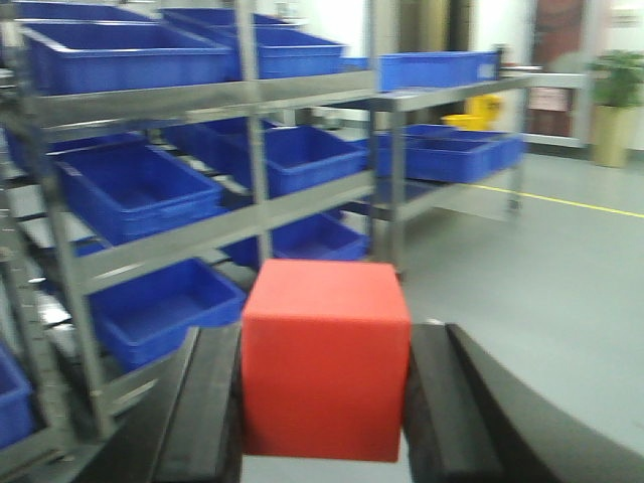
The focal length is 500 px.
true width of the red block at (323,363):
3 centimetres
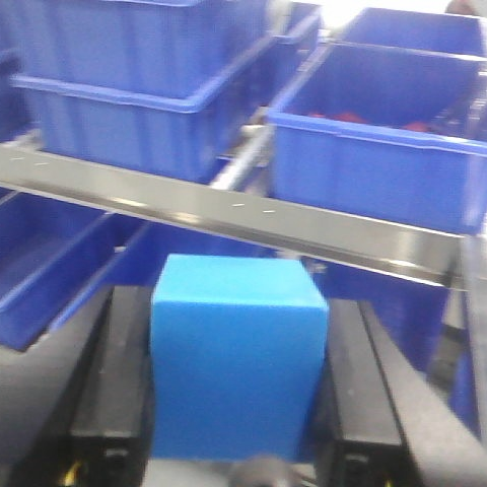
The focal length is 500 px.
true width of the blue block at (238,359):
3 centimetres
